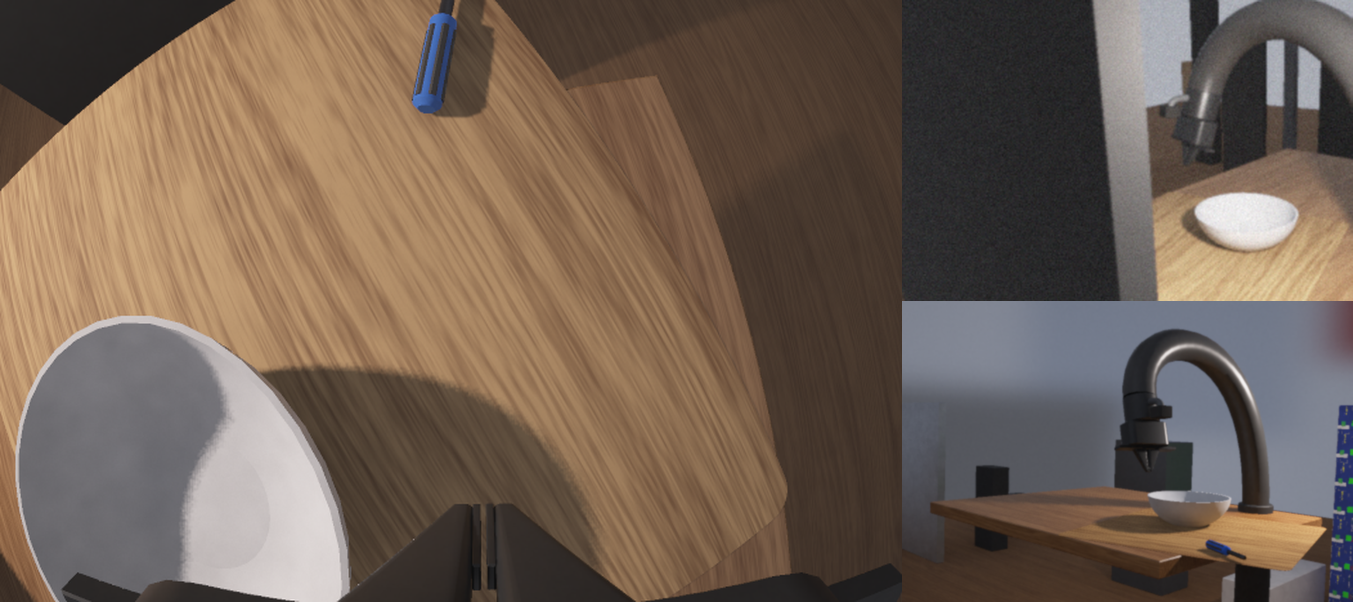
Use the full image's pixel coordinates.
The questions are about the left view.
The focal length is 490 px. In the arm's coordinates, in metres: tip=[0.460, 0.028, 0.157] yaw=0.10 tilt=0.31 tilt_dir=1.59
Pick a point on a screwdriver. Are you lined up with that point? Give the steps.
Screwdriver: at (435, 61)
Where the gripper would land: (475, 435)
Gap right in the picture ≈ -0.018 m
Gap up in the picture ≈ 0.181 m
Picture right, in the arm's axes = (cos(yaw), sin(yaw)) = (cos(0.10), sin(0.10)) = (0.995, 0.100)
Picture up, in the arm's axes = (-sin(yaw), cos(yaw)) = (-0.100, 0.995)
Move = gap right × picture right + gap up × picture up = -0.018 × (0.995, 0.100) + 0.181 × (-0.100, 0.995) = (-0.036, 0.178) m
New position = tip + move = (0.460, 0.028) + (-0.036, 0.178) = (0.424, 0.206) m
Distance to move = √((-0.036)² + 0.178²) = 0.182 m
Lined up (within 0.02 m)? 0.182 ≥ 0.02, so no
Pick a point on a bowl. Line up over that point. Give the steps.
Bowl: at (172, 471)
Where the gripper would land: (475, 435)
Gap right in the picture ≈ -0.157 m
Gap up in the picture ≈ -0.025 m
Picture right, in the arm's axes = (cos(yaw), sin(yaw)) = (cos(0.10), sin(0.10)) = (0.995, 0.100)
Picture up, in the arm's axes = (-sin(yaw), cos(yaw)) = (-0.100, 0.995)
Move = gap right × picture right + gap up × picture up = -0.157 × (0.995, 0.100) + (-0.025) × (-0.100, 0.995) = (-0.154, -0.041) m
New position = tip + move = (0.460, 0.028) + (-0.154, -0.041) = (0.306, -0.013) m
Distance to move = √((-0.154)² + (-0.041)²) = 0.159 m
Lined up to begin with (within 0.02 m)? 0.159 ≥ 0.02, so no
